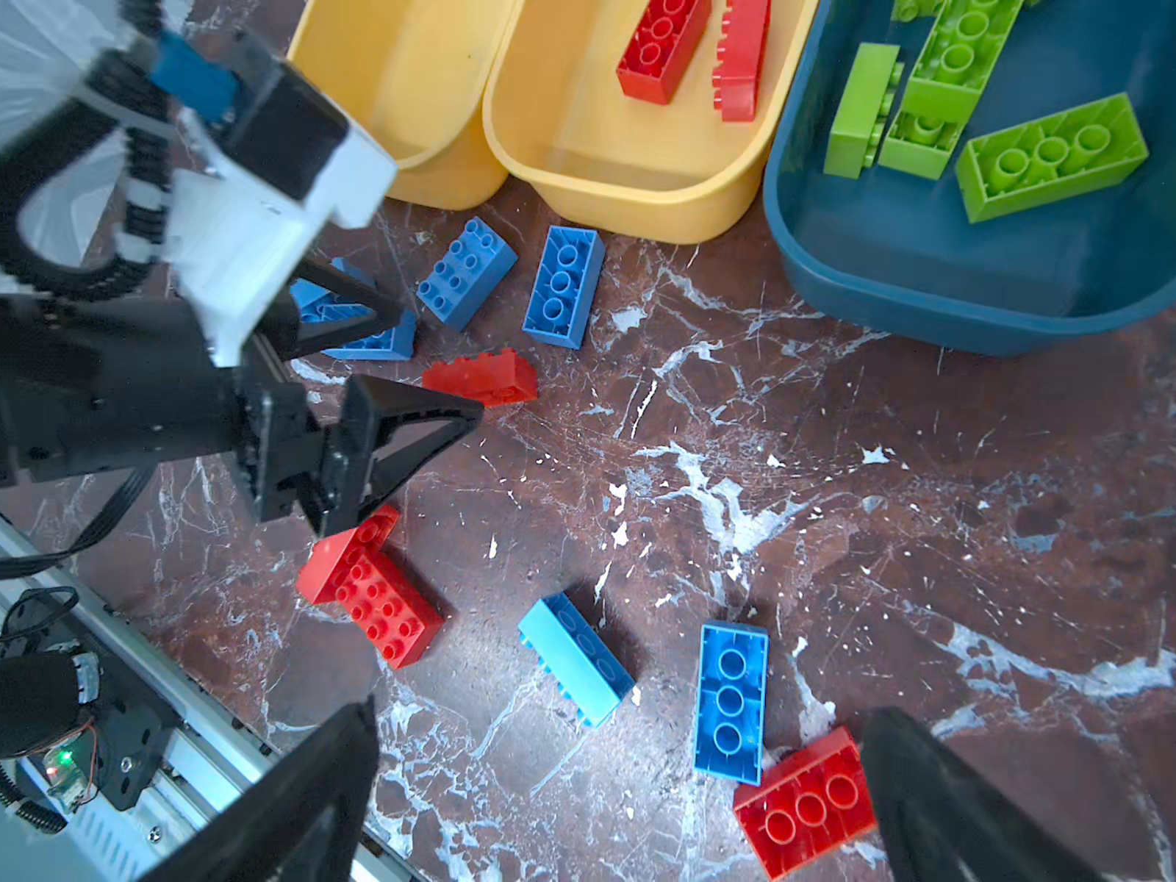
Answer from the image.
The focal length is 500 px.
1. Which side of the green lego at (1069, 154), right or left in the camera view, faces away from the blue lego at (594, 681)?
Right
2. If you rotated the image a full 360 degrees, which side of the blue brick at (731, 644) would the green lego at (1069, 154) be on, right or left?
Right
3. Which direction would be a mistaken instruction for sliding from the blue lego at (594, 681) over to the red lego at (805, 813) in this image, right or left?
Left
